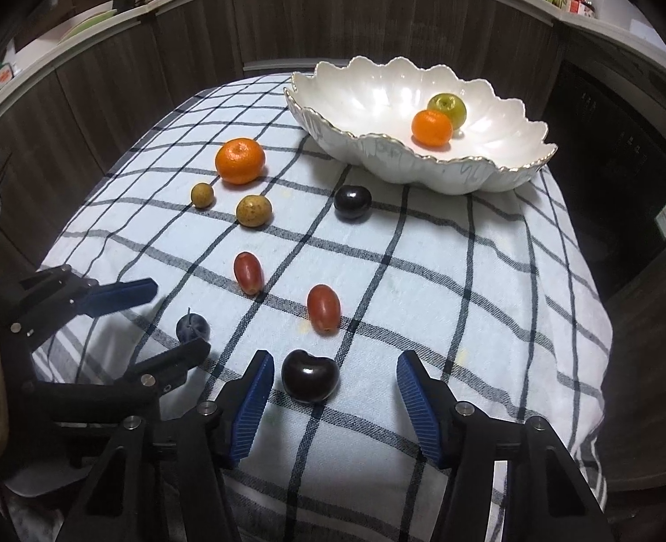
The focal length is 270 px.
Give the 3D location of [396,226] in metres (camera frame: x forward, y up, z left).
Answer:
(0.203, 0.035, -0.049)

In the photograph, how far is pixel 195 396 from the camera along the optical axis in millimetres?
132

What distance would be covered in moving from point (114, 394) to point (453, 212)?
25.3 centimetres

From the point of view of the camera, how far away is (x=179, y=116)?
33.7 cm

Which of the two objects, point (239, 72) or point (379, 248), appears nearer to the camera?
point (379, 248)

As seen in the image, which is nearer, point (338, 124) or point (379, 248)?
point (379, 248)

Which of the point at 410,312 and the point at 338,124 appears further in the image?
the point at 338,124

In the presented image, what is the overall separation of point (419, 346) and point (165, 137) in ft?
1.347

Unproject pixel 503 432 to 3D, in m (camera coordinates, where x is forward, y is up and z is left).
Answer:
(0.053, -0.043, -0.047)

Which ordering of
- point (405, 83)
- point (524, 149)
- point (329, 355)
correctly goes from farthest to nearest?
point (405, 83)
point (524, 149)
point (329, 355)

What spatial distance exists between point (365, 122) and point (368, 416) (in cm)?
30.4

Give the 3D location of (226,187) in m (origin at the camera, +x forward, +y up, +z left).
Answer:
(0.234, 0.080, 0.101)

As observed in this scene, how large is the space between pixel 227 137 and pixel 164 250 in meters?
0.175

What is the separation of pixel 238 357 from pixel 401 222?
153mm

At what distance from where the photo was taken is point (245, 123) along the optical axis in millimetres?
306

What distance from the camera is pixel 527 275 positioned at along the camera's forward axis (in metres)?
0.165

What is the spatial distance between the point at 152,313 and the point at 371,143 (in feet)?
0.622

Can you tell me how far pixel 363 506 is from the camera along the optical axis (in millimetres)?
98

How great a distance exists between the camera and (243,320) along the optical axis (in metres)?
0.161

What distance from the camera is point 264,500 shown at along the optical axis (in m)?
0.100

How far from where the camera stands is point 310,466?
0.370 feet

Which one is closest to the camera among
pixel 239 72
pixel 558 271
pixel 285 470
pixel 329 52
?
pixel 285 470

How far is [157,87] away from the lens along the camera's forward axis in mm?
721
